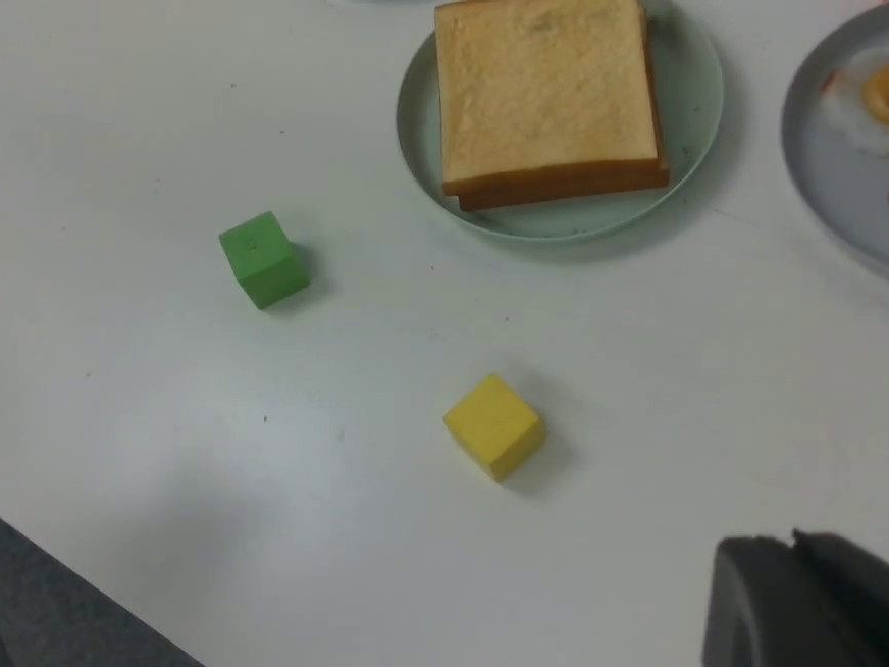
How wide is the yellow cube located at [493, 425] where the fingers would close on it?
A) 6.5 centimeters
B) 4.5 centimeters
B)
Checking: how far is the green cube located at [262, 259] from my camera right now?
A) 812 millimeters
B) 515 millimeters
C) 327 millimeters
B)
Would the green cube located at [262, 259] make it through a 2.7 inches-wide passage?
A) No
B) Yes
B)
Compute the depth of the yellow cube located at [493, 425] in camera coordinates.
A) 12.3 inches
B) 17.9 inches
B)
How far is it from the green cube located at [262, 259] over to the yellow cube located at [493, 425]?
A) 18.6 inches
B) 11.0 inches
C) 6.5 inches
C)
